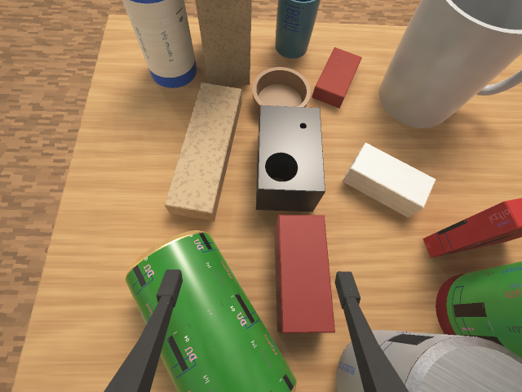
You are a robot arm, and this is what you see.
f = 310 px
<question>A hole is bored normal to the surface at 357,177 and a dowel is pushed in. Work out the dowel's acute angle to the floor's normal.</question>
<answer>89°</answer>
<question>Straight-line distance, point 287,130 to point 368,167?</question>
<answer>7.9 centimetres</answer>
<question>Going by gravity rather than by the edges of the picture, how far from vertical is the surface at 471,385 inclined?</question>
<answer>90°</answer>
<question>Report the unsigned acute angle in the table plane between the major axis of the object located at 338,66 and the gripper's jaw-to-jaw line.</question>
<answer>66°</answer>
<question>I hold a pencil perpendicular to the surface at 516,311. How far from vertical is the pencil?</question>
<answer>90°</answer>
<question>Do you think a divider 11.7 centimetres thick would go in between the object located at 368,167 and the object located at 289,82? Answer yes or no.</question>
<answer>No</answer>
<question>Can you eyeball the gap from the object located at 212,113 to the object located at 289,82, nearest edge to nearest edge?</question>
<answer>1.0 centimetres</answer>
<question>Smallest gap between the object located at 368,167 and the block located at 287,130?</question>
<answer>2.9 centimetres</answer>
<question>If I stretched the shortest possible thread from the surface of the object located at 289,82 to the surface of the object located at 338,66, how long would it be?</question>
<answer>0.7 centimetres</answer>
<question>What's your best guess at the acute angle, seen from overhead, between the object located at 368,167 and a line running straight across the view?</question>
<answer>32°</answer>
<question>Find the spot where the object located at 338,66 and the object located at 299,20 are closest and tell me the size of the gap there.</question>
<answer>2.8 centimetres</answer>
